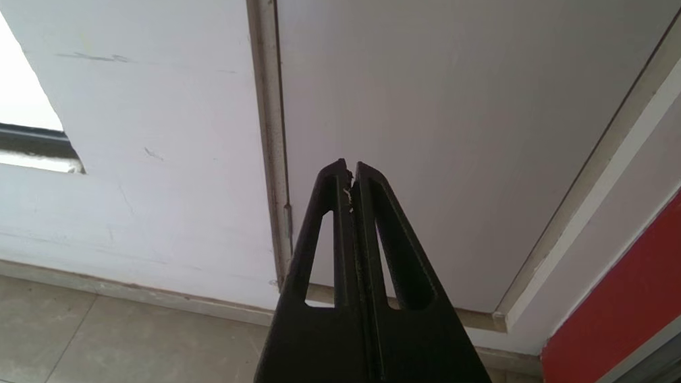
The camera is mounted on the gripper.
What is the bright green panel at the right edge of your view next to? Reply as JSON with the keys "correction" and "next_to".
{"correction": "The panel at the right edge is red, not green.", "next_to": "a white wall"}
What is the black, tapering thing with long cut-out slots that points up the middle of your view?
Gripper fingers
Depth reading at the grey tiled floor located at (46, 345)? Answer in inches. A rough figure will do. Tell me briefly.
Estimated at 44 inches.
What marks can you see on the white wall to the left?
The wall has a few dark scuffs and faint scratches.
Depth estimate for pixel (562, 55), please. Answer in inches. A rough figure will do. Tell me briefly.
Depth: 24 inches.
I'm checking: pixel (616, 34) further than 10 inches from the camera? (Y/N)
Y
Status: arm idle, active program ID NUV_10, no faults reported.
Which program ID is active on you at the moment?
NUV_10
